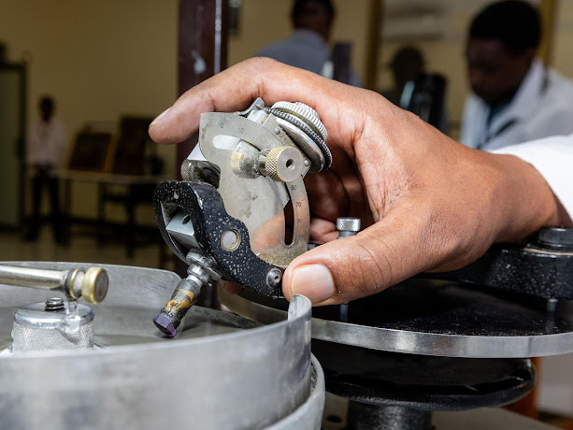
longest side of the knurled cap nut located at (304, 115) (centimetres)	2.9
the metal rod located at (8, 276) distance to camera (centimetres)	42.7
